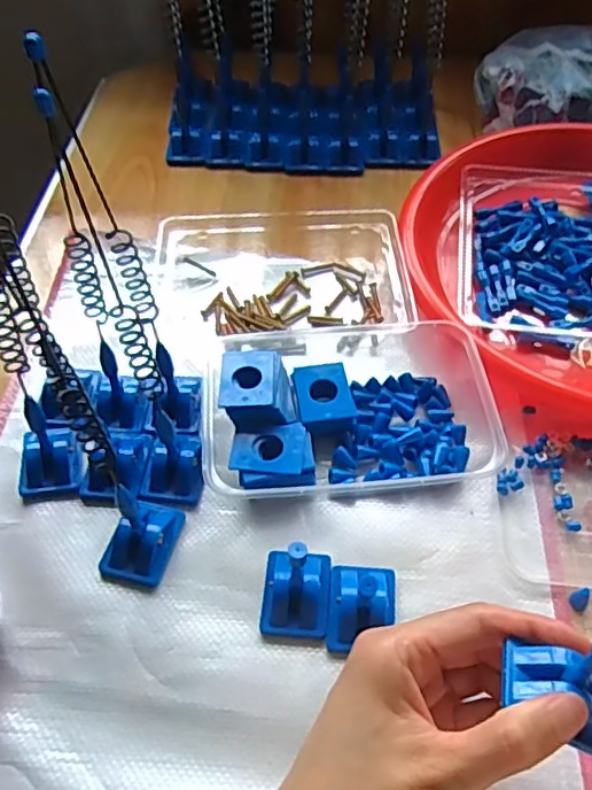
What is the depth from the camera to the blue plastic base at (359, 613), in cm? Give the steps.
Edges: (344, 565), (344, 655)
Real size across the line of sight ≈ 4.6 cm
Size in the image = 655 - 565 = 90 px
Focal length ≈ 670 px
Depth = focal length * real size / size in the image = 670 * 4.6 / 90 = 34.2 cm
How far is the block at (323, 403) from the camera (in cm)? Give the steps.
Edges: (319, 365), (331, 434)
Real size across the line of sight ≈ 4.3 cm
Size in the image = sqrt((331 - 319)^2 + (434 - 365)^2) = 70 px
Depth = focal length * real size / size in the image = 670 * 4.3 / 70 = 41.2 cm
